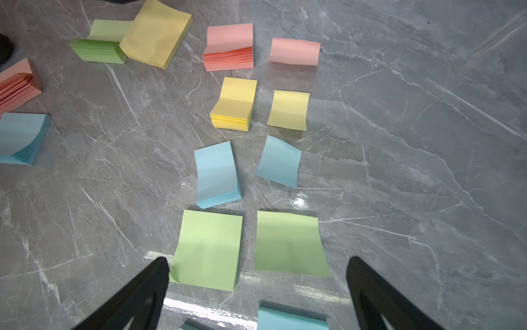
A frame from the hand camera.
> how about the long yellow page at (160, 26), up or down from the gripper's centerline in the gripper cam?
Up, in its own frame.
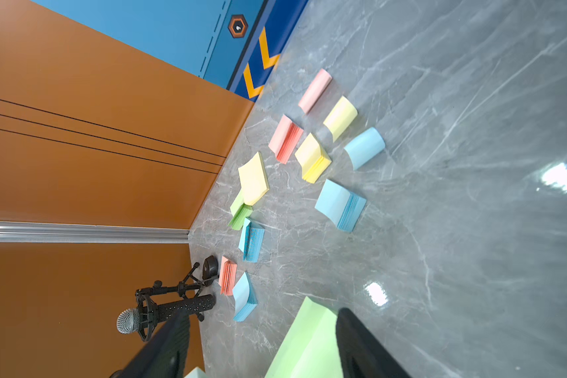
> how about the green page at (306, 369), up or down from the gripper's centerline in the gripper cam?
Down, in its own frame.
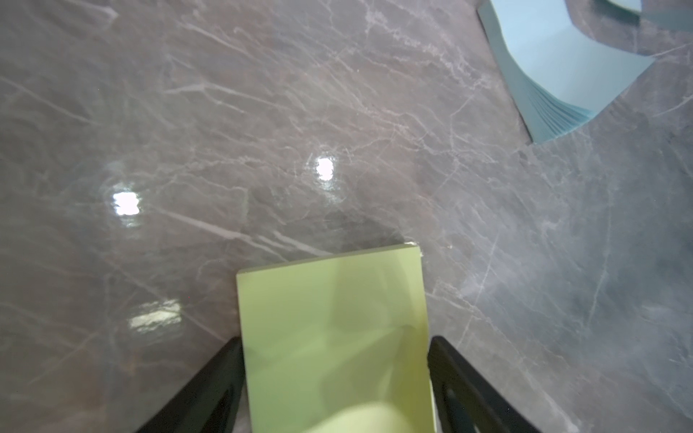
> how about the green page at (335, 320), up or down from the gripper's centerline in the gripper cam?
Up, in its own frame.
